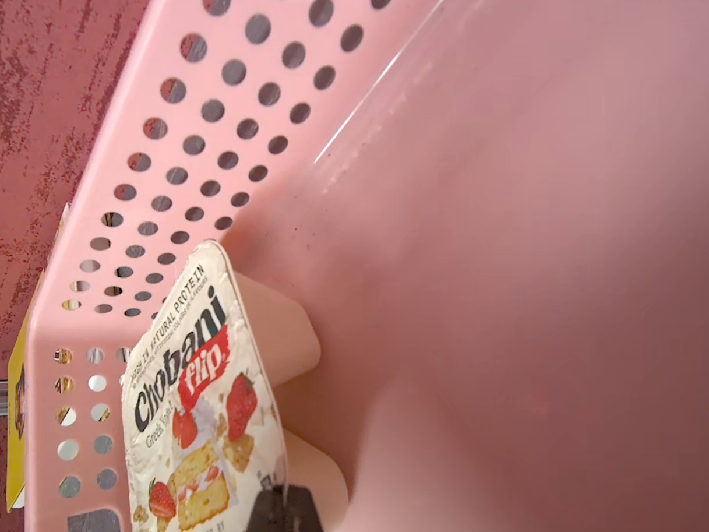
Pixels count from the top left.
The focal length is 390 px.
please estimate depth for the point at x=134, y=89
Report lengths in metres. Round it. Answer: 0.12 m
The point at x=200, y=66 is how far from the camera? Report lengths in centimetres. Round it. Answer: 12 cm
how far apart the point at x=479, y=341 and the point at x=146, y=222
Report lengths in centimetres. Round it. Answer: 14 cm
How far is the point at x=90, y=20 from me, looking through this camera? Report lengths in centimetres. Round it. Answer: 25 cm
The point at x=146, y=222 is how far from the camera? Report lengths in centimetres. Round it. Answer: 16 cm
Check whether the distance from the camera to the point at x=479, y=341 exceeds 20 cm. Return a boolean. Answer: false
